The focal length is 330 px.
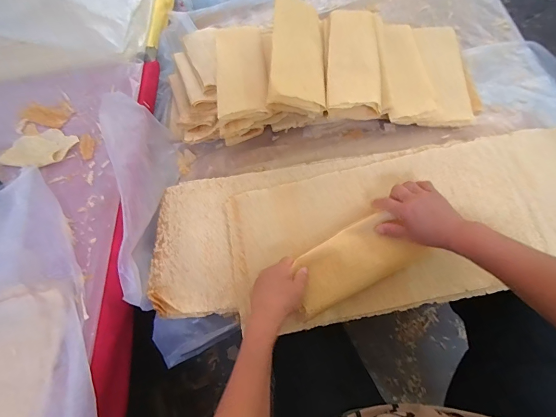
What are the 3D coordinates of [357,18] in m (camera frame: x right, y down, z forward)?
(0.173, -0.413, 0.717)

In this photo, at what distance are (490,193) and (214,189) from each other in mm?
513

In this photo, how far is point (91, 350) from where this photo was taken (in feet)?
1.610

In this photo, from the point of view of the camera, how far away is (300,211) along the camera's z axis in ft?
2.036

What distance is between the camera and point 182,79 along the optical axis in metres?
0.864

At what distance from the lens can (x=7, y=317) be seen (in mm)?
503

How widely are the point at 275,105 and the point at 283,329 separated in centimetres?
41.7

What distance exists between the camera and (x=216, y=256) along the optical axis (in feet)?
2.000

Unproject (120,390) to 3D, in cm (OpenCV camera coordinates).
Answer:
(-25.7, 29.6, 53.7)

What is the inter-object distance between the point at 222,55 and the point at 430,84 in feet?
1.473

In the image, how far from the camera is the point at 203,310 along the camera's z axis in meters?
0.577

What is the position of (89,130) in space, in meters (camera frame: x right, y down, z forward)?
(-0.412, -0.170, 0.722)

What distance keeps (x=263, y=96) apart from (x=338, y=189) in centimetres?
24.5

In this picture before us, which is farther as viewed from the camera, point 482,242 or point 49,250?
point 49,250

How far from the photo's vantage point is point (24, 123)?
2.481 ft

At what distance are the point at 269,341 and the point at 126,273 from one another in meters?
0.261

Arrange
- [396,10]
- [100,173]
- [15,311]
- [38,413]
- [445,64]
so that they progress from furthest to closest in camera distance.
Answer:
[396,10], [445,64], [100,173], [15,311], [38,413]

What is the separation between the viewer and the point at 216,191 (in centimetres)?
66.3

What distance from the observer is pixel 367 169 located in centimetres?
63.3

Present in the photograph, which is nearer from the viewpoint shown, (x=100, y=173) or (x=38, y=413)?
(x=38, y=413)

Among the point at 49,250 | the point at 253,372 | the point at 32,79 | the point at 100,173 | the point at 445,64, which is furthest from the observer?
the point at 32,79

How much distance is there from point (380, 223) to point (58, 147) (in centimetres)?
67.0

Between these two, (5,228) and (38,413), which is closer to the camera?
(38,413)
